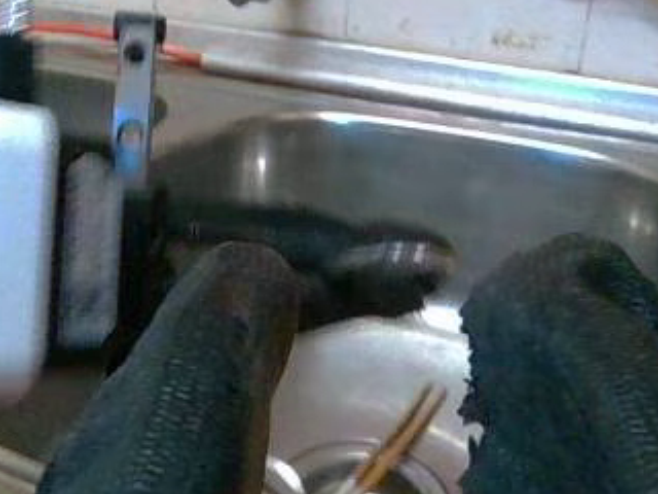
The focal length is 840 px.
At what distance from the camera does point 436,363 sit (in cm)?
57.7

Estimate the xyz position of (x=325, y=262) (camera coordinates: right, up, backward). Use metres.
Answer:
(-0.001, -0.004, -0.216)

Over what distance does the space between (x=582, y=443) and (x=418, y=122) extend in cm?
51.3

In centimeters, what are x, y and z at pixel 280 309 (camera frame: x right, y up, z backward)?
(-0.5, -0.7, -9.2)

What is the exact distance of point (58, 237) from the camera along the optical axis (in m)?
0.164

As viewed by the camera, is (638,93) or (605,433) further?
(638,93)

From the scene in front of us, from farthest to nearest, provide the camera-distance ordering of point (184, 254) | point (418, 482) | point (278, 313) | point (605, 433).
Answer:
point (418, 482), point (184, 254), point (278, 313), point (605, 433)

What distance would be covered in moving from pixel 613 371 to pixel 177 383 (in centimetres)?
3.7

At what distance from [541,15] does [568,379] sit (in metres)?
0.563

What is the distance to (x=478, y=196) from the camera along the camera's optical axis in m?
0.564

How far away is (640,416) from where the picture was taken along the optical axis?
6.8 centimetres

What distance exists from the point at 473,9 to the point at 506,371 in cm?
56.5

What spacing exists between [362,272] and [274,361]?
0.440 feet

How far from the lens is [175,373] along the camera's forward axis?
71 millimetres

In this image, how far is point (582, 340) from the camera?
7.7cm

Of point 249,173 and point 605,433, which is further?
point 249,173

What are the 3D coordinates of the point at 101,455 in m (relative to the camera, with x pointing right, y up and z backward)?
(-0.018, -0.016, -0.066)

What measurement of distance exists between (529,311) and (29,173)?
0.103 m

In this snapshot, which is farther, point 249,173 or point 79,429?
point 249,173

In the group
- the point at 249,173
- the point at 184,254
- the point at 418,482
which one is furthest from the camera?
the point at 249,173

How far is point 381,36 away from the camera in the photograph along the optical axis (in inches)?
25.50

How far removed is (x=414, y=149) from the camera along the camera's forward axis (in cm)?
57.1

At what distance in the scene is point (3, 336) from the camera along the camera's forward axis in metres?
0.152
